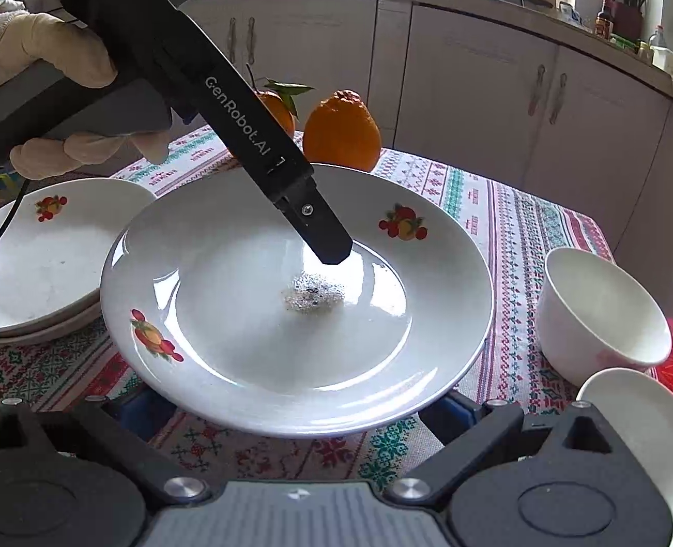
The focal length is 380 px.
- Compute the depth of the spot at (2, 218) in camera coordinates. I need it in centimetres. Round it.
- The depth of the spot at (2, 218) is 22 centimetres.
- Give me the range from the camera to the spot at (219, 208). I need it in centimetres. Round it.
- The depth of the spot at (219, 208) is 19 centimetres.
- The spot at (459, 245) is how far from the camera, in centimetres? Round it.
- From where the picture was taken, the spot at (459, 245) is about 18 centimetres away.
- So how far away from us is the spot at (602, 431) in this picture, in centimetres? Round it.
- The depth of the spot at (602, 431) is 7 centimetres.
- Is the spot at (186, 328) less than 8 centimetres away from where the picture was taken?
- No
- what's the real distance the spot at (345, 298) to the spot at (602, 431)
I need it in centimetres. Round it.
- The spot at (345, 298) and the spot at (602, 431) are 12 centimetres apart.
